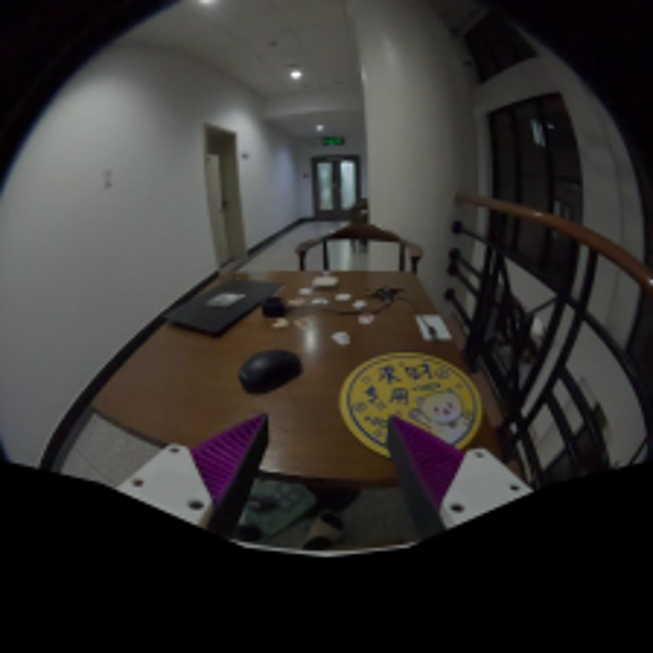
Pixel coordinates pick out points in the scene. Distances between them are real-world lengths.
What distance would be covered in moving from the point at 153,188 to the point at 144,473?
2.49m

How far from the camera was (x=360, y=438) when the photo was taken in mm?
302

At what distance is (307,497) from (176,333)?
770 mm

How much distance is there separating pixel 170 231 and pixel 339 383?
8.092 feet

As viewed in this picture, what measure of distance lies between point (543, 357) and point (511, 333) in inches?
9.85

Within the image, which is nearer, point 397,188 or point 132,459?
point 132,459

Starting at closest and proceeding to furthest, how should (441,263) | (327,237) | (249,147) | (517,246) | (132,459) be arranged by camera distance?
1. (132,459)
2. (327,237)
3. (441,263)
4. (249,147)
5. (517,246)

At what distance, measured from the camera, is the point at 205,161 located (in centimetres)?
227.5

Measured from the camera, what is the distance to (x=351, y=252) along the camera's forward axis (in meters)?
4.23

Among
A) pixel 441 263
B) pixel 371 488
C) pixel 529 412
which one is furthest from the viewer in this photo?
pixel 441 263

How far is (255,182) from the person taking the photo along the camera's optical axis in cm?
380.0

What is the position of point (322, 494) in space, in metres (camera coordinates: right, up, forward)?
(-0.018, -0.637, 0.811)

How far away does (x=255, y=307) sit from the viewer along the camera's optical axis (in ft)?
2.13

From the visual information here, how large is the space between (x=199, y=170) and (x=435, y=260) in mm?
2637

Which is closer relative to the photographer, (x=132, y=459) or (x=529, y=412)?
(x=529, y=412)

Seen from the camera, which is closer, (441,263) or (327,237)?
(327,237)

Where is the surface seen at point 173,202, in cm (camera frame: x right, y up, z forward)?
(-152.0, 121.8, 196.3)

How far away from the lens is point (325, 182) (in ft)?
20.04

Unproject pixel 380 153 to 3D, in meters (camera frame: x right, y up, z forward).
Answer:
(0.367, 1.187, 1.434)

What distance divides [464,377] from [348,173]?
6.89 m

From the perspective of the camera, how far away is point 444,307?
1.73 m

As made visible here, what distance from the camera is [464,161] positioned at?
1.20 m

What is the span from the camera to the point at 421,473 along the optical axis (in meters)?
0.09
